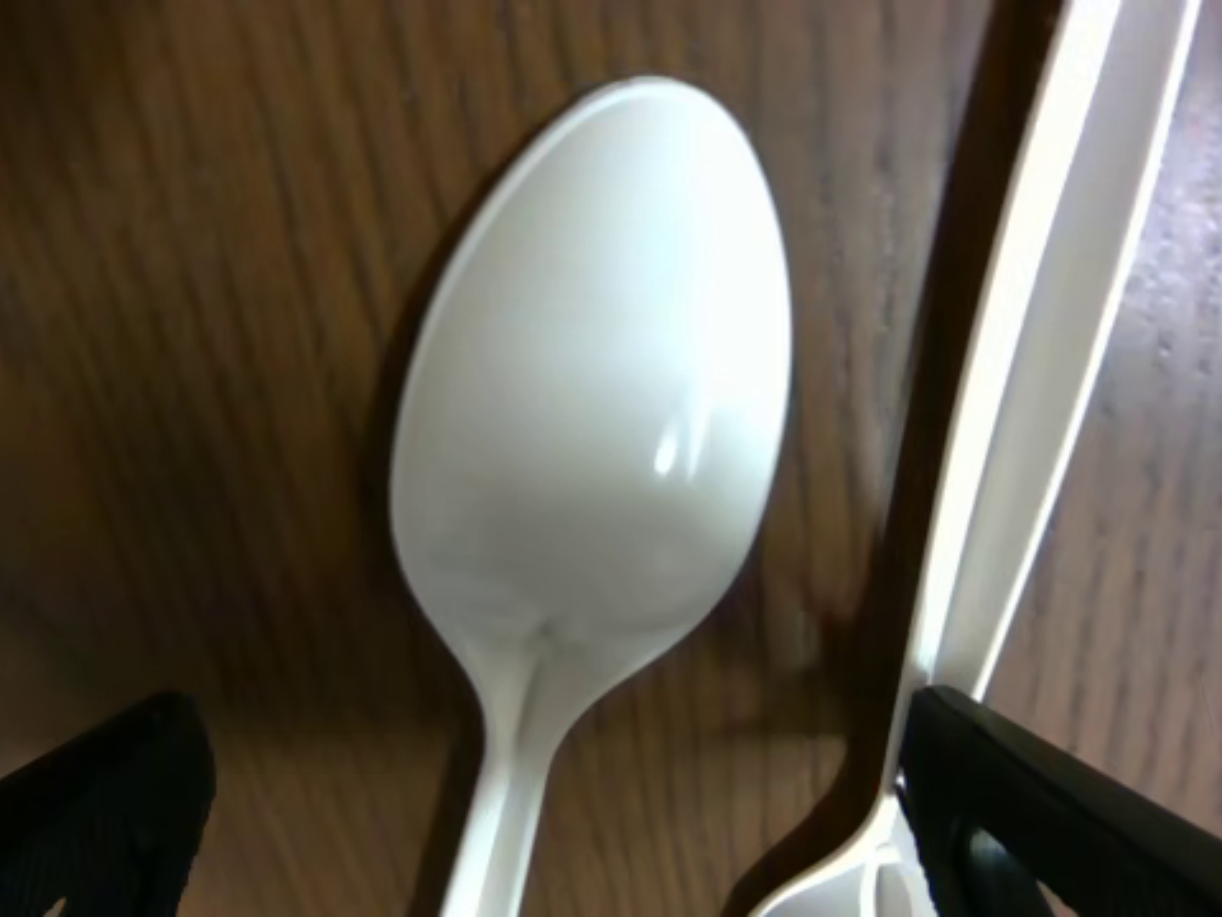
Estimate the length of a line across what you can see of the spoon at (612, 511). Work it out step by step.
True span ≈ 3.8 cm
Opposite edges: (396, 457), (749, 545)
Apparent span = √((749 - 396)² + (545 - 457)²) = 364 px
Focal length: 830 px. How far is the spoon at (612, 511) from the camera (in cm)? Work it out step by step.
Depth = focal length · true span / apparent span = 830 · 3.8 / 364 = 8.7 cm
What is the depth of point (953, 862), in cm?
8.4
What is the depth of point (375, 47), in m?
0.069
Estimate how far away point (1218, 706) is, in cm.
9.9
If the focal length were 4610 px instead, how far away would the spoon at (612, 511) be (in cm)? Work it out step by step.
Depth = focal length · true span / apparent span = 4610 · 3.8 / 364 = 48.1 cm
